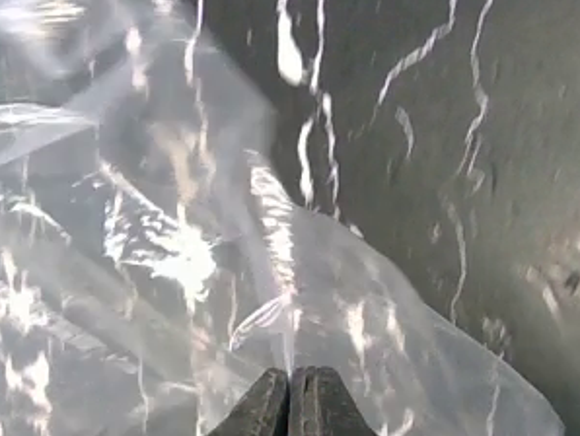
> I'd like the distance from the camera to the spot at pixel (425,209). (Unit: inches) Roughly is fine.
Maybe 10 inches.
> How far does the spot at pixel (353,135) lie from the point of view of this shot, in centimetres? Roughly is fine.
I'd estimate 26 centimetres.
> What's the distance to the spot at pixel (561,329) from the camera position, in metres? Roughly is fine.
Estimated at 0.21 metres.
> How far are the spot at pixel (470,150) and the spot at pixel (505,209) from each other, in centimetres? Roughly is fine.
Somewhere around 2 centimetres.
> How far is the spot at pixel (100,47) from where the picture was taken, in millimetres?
Looks like 370 millimetres.
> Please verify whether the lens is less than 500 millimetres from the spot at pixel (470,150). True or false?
true
